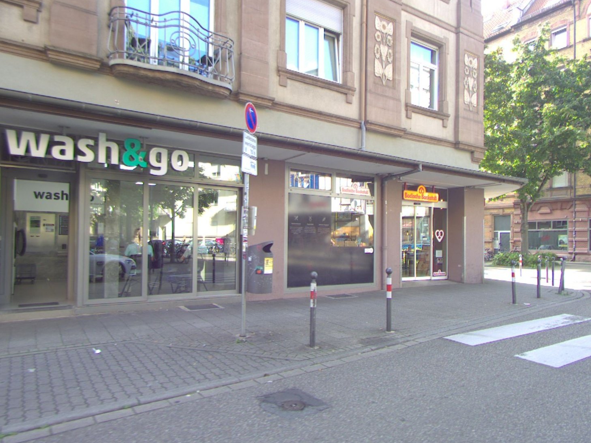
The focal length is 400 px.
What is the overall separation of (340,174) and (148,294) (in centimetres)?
629

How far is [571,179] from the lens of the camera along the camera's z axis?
3089 cm

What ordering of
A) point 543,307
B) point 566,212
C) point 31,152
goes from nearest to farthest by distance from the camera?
point 31,152 → point 543,307 → point 566,212

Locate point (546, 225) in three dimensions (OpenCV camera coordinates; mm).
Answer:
(19267, 283, 32193)

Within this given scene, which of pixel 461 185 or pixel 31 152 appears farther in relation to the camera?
pixel 461 185

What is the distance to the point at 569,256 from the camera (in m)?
30.8

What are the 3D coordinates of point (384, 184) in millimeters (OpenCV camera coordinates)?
(2353, -933, 10893)

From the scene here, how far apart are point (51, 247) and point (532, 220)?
33.9 metres

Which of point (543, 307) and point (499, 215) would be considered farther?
point (499, 215)

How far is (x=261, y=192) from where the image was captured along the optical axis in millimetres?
8659

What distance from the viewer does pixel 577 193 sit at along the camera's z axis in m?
30.4

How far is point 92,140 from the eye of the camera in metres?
6.63

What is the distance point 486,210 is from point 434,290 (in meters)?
29.2

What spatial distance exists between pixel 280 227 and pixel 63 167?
4.41 m

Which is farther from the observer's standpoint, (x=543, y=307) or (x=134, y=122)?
(x=543, y=307)

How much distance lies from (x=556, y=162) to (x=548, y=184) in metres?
5.40

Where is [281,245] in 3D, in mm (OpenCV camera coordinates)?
(-321, 529, 8967)

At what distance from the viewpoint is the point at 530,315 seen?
7553 millimetres

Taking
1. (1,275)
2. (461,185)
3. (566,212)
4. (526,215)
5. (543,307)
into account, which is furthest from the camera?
(526,215)

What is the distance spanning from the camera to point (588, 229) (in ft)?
106

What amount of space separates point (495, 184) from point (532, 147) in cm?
1914

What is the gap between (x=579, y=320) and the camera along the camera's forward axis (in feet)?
23.7

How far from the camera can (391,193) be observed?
435 inches
